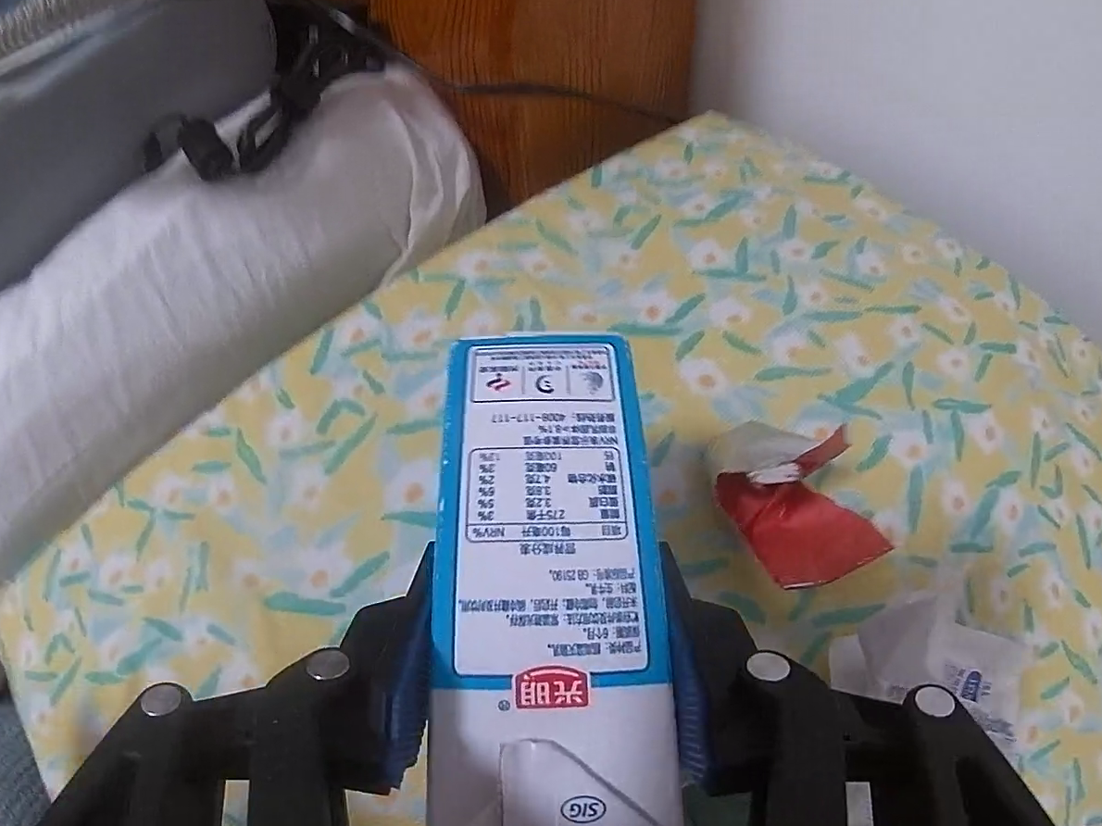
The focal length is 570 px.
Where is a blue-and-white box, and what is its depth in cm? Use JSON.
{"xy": [549, 686], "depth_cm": 9.2}
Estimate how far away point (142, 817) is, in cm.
4.2
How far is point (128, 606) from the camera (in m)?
0.164
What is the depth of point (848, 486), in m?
0.182
